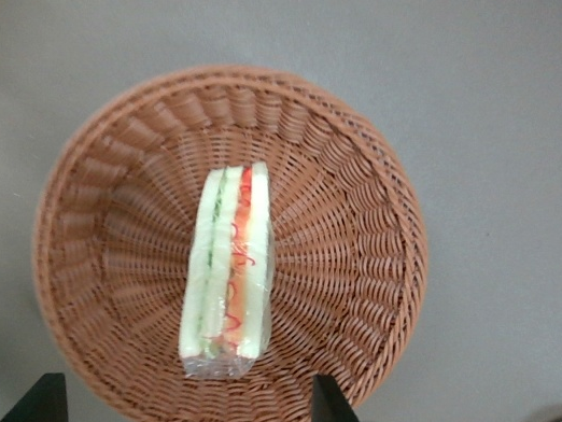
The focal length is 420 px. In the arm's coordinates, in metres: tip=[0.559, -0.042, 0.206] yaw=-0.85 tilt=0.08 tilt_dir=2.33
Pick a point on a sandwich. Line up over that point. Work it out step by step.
Sandwich: at (229, 273)
Going straight down, the gripper lands at: (214, 311)
Offset right in the picture ≈ 0.009 m
Offset up in the picture ≈ 0.019 m
Picture right, in the arm's axes = (cos(yaw), sin(yaw)) = (cos(-0.85), sin(-0.85)) = (0.660, -0.751)
Picture up, in the arm's axes = (-sin(yaw), cos(yaw)) = (0.751, 0.660)
Move = offset right × picture right + offset up × picture up = 0.009 × (0.660, -0.751) + 0.019 × (0.751, 0.660) = (0.020, 0.006) m
New position = tip + move = (0.559, -0.042) + (0.020, 0.006) = (0.579, -0.036) m
Length of the move = √(0.020² + 0.006²) = 0.021 m
Lined up before the move (within 0.02 m)? 0.021 ≥ 0.02, so no
